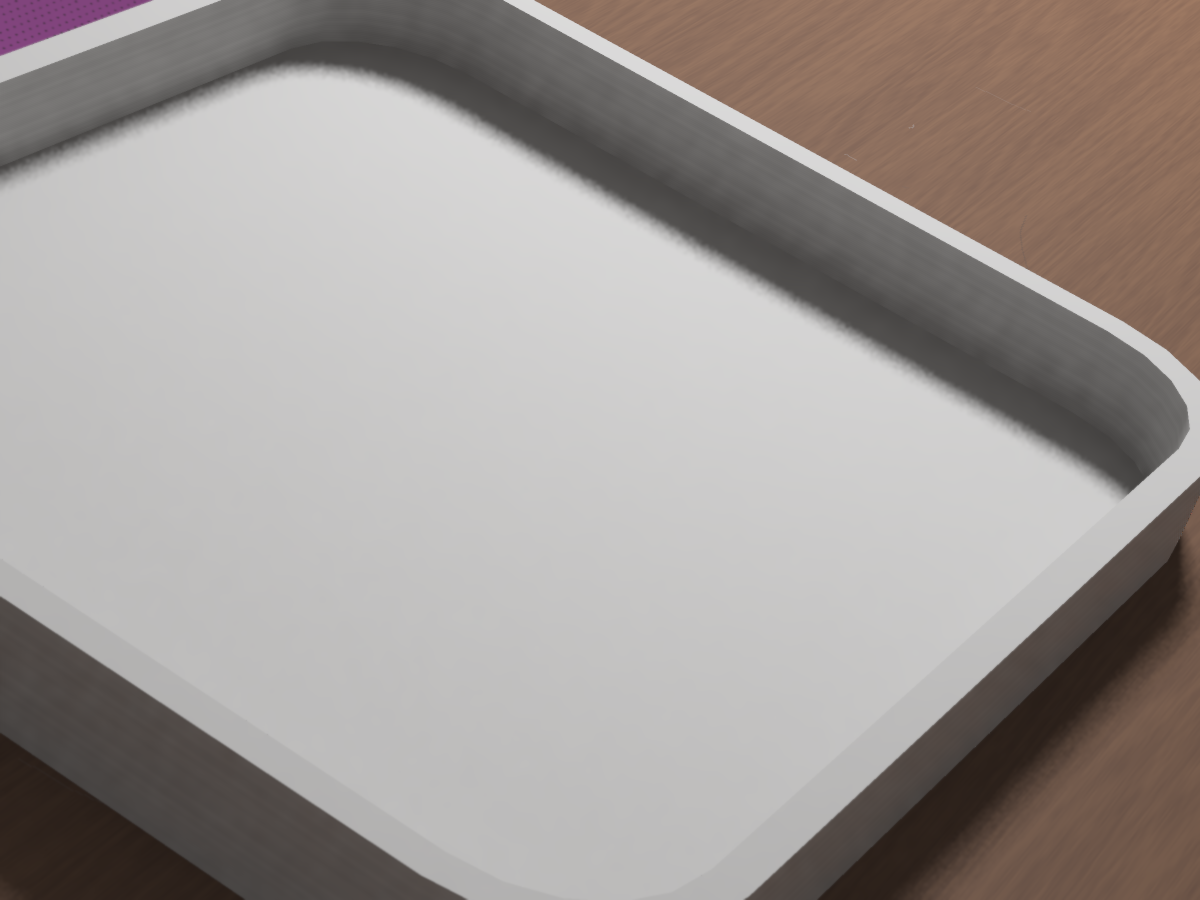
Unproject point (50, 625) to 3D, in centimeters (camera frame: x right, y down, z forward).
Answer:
(-8.4, 2.7, 49.4)

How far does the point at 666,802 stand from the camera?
53.5cm

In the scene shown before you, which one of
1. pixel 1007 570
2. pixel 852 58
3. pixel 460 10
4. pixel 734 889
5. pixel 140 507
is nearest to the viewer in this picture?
pixel 734 889

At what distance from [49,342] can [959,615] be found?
177mm

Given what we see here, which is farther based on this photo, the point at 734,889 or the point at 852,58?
the point at 852,58

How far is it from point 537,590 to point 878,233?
15.5 centimetres

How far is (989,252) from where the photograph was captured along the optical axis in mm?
687

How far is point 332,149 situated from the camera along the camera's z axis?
688mm

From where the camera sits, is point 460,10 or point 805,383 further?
point 460,10

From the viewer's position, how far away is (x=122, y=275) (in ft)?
2.043

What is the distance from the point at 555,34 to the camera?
71.9 centimetres

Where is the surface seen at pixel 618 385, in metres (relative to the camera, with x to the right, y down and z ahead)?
(0.004, -0.013, 0.640)

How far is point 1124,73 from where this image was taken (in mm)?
849

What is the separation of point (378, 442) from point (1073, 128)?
0.907 feet

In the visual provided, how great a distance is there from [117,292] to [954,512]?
6.63 inches

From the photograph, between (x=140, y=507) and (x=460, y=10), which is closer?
(x=140, y=507)

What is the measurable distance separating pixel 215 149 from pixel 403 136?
0.154 feet

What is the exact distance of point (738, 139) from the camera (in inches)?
27.68

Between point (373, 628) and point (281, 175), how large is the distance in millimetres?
152

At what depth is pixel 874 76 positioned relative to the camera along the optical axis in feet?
2.635

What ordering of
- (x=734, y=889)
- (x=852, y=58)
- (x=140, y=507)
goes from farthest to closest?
1. (x=852, y=58)
2. (x=140, y=507)
3. (x=734, y=889)

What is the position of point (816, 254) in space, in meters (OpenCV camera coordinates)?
(0.047, -0.042, 0.703)

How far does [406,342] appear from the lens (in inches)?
24.86
